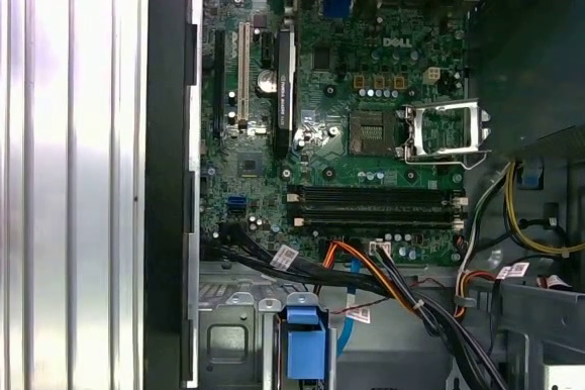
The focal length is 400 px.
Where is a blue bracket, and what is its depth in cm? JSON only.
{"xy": [307, 340], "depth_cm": 22.0}
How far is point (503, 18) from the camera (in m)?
0.323
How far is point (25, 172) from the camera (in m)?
0.369
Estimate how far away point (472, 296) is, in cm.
33.9
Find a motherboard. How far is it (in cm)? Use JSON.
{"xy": [316, 83], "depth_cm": 36.0}
